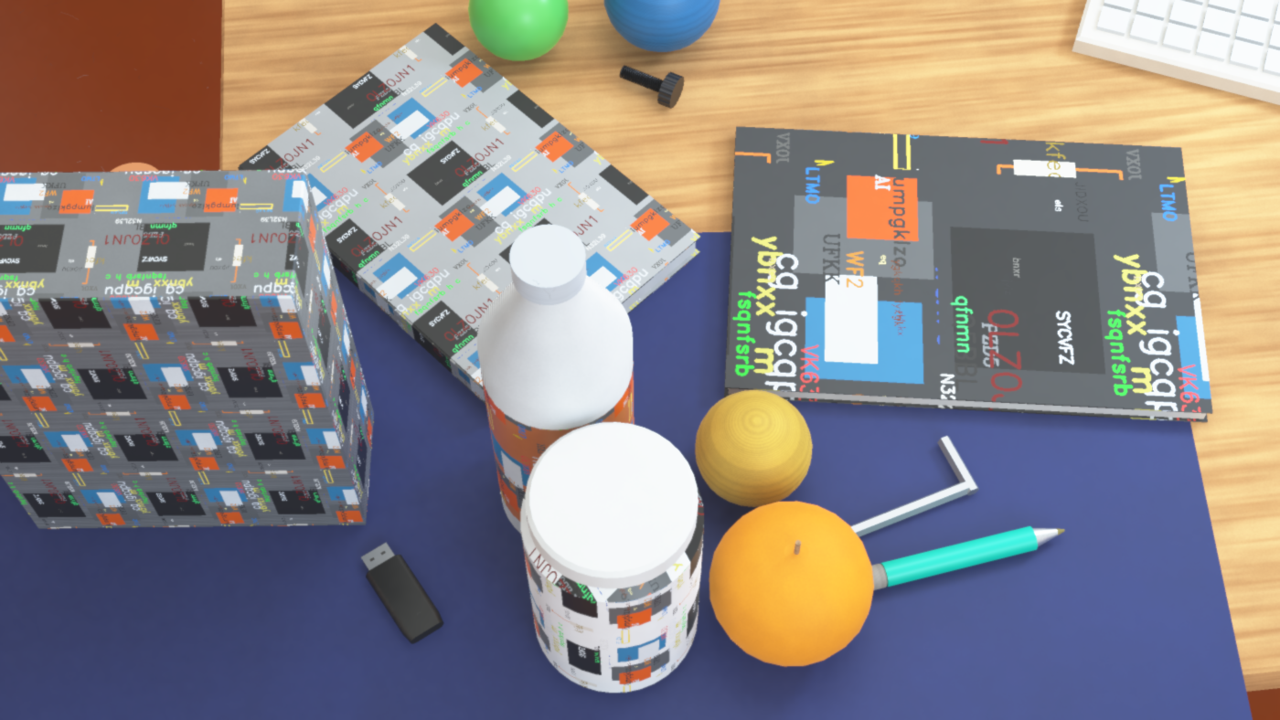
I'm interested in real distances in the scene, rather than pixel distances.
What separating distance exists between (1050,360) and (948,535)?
111 millimetres

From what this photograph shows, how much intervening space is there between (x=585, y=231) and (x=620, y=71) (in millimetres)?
114

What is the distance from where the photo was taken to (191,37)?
6.441 feet

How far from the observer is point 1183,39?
0.994 m

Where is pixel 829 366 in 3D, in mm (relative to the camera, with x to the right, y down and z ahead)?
(97, 4, 893)

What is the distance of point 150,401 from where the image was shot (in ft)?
2.462

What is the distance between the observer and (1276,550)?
852 mm

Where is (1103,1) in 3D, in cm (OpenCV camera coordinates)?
(26.8, -20.8, 101.3)

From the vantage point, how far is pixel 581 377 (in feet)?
2.373

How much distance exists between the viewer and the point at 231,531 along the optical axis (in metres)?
0.859

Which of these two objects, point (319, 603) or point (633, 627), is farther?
point (319, 603)

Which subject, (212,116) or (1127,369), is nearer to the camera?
(1127,369)

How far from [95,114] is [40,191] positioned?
4.162ft

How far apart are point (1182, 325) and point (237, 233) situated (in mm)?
489

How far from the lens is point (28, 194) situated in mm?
705

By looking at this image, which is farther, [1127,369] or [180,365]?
[1127,369]

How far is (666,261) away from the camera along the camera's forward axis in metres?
0.920
